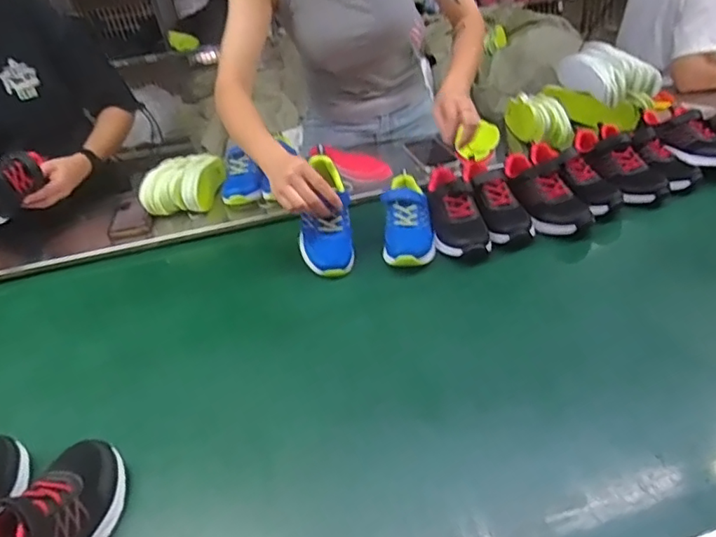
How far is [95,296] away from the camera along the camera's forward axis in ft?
2.90

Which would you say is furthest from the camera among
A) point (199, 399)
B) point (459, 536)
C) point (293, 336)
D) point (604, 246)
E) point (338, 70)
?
point (338, 70)

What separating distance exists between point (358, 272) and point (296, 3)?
0.55 m

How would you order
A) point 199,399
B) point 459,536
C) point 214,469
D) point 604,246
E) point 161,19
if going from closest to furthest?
point 459,536, point 214,469, point 199,399, point 604,246, point 161,19

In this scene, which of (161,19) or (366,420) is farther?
(161,19)

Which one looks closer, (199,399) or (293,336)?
(199,399)

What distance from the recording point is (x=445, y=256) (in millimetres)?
881

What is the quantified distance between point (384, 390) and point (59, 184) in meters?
0.78

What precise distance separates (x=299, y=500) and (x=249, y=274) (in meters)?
0.45

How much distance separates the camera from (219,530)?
0.56 m

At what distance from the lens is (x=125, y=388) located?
719mm

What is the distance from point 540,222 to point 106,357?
27.26 inches

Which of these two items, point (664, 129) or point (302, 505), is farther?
point (664, 129)

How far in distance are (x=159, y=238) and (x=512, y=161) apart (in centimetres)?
68.1

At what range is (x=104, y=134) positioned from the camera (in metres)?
1.17

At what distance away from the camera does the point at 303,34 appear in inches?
42.67

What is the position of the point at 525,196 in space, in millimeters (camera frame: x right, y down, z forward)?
(288, -123, 922)

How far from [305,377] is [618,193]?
2.042 ft

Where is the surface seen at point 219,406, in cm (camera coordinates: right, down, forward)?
(-17.0, 17.2, 68.3)

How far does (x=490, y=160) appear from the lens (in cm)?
109.4

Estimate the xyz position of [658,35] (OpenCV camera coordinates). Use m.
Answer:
(0.755, -0.584, 1.343)

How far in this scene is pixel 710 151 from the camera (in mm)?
972

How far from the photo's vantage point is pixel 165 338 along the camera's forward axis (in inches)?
31.04
